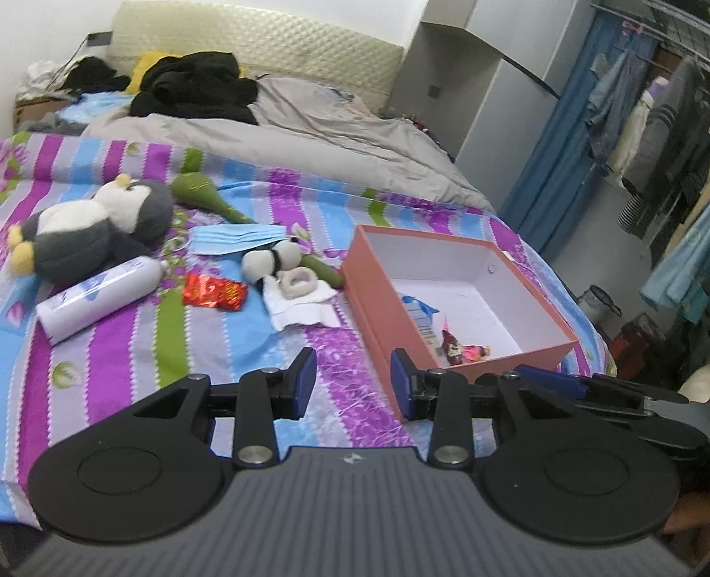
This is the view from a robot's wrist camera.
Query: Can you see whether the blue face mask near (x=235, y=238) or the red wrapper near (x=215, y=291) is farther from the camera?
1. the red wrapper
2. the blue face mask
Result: 2
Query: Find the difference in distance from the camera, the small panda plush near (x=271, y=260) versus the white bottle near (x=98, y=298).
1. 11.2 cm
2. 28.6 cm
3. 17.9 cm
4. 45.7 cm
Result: 3
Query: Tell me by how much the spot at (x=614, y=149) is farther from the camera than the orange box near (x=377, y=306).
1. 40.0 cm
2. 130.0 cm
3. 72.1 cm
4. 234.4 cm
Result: 3
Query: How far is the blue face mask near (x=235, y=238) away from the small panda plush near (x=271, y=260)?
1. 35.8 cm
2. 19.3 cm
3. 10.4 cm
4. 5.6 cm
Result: 3
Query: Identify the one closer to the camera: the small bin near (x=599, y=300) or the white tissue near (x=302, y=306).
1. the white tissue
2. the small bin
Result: 1
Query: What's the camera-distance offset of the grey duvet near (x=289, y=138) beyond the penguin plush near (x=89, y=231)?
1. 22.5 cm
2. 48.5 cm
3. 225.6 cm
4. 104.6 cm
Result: 2
